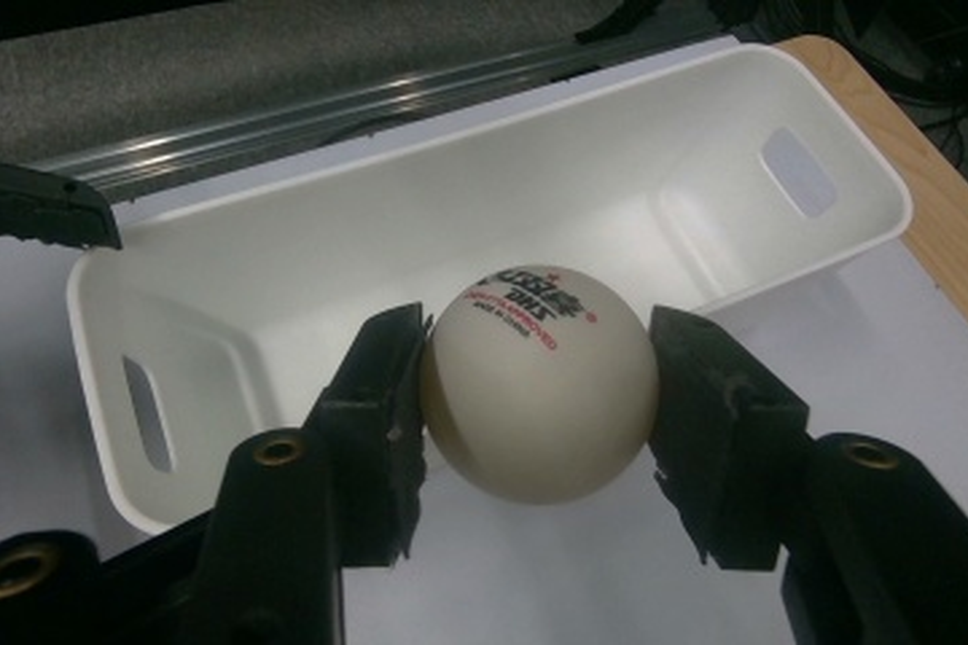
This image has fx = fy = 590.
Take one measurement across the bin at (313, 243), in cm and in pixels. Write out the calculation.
Real span ≈ 27.6 cm
Edges: (87, 402), (835, 105)
Span in the image = √((835 − 87)² + (402 − 105)²) = 805 px
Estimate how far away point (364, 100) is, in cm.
117.0
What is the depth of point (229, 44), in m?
1.204
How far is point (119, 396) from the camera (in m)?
0.168
